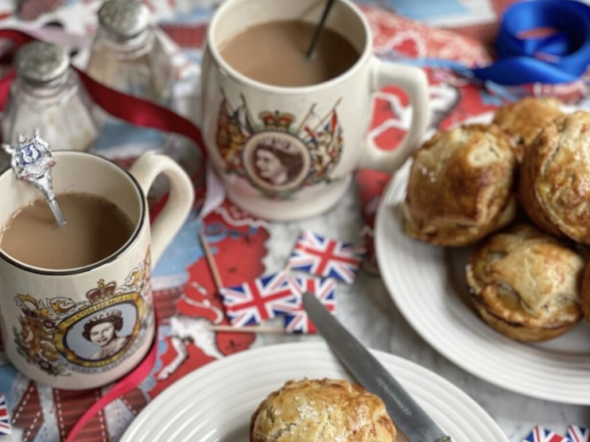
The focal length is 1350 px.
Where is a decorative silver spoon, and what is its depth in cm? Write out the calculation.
Pixel: (36, 168)
Edge pixels: (18, 133), (64, 225)
Size in pixels = sqrt((64 - 18)**2 + (225 - 133)**2) = 103 px
Physical size ~ 4.7 cm
Distance from the camera = focal length * physical size / size in pixels = 1350 * 4.7 / 103 = 61.6 cm
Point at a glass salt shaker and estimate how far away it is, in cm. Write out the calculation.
Pixel: (49, 100)
Edge pixels: (20, 47), (76, 150)
Size in pixels = sqrt((76 - 20)**2 + (150 - 47)**2) = 117 px
Physical size ~ 6.7 cm
Distance from the camera = focal length * physical size / size in pixels = 1350 * 6.7 / 117 = 77.3 cm
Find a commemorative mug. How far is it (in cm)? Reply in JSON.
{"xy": [293, 113], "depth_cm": 70.8}
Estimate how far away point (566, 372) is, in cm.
69.8
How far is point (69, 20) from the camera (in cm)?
86.9
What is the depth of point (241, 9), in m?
0.750
